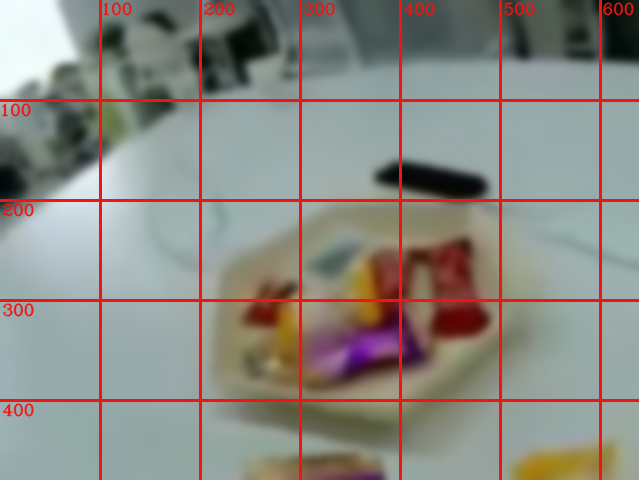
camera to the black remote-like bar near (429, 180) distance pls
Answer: Around 46.9 centimeters
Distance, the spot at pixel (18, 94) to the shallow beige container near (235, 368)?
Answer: Around 493.7 centimeters
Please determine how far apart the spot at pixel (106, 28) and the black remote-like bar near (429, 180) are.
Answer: Around 422.5 centimeters
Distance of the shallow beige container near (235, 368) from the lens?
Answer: Around 31.0 centimeters
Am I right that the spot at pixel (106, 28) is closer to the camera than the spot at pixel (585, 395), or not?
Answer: No
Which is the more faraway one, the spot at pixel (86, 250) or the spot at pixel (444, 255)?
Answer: The spot at pixel (86, 250)
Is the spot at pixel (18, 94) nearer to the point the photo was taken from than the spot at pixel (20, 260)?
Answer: No
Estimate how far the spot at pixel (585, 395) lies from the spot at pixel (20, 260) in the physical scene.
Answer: Around 68.4 centimeters
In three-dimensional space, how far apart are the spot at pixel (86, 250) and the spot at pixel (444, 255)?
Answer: Around 43.2 centimeters
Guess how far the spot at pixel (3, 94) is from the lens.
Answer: Around 440.0 centimeters
